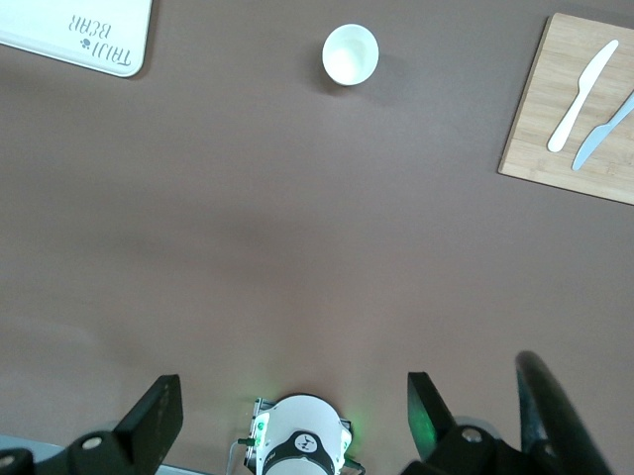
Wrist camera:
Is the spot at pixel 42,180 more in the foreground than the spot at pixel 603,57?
no
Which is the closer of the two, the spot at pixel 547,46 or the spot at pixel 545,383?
the spot at pixel 545,383
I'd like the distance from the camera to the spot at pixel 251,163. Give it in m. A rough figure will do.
about 0.64 meters
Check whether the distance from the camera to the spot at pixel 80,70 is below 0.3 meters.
no
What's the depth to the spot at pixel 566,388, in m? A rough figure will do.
about 0.70 meters
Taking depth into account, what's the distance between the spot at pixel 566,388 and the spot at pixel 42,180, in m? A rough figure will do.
about 1.01 meters
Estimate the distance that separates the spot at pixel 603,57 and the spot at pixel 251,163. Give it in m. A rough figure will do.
about 0.56 meters
